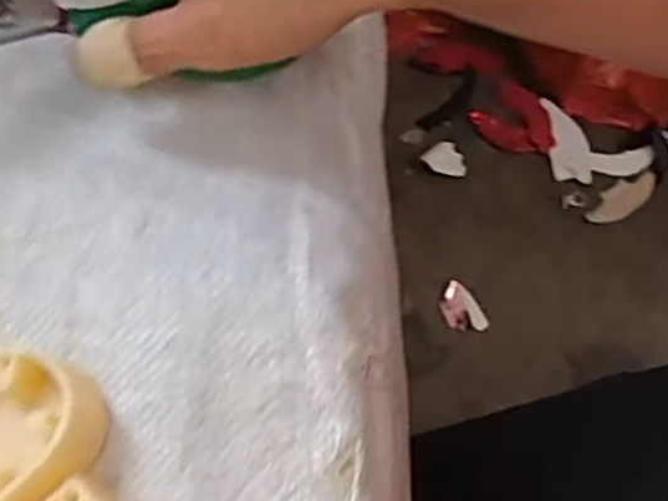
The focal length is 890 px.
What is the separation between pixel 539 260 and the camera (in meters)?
1.093

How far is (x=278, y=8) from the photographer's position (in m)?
0.294

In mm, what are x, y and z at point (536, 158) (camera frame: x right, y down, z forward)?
(261, -118, 1138)

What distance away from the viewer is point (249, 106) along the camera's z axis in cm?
34.2

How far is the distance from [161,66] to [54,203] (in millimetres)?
70

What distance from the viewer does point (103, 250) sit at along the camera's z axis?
32.6 centimetres

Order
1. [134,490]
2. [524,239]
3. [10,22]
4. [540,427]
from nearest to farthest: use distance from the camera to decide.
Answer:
[134,490] → [10,22] → [540,427] → [524,239]

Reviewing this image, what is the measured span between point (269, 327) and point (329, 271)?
3.0 centimetres

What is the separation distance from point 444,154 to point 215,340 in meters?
0.846

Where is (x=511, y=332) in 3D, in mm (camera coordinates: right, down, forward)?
(214, 99, 1060)

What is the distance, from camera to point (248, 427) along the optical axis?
29.9cm

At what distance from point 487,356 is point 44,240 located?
78.6cm

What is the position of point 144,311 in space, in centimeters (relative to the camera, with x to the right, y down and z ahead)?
(-6.6, 2.1, 31.4)

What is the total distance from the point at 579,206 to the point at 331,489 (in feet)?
2.949

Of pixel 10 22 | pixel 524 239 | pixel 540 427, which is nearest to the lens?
pixel 10 22

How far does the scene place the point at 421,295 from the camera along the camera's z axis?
106.5 cm

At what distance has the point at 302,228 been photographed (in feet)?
1.068

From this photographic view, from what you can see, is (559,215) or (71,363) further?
(559,215)

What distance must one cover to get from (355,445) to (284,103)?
0.437ft

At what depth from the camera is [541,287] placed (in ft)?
3.553

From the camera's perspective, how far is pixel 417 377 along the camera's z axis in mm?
1027

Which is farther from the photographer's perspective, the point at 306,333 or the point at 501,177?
the point at 501,177
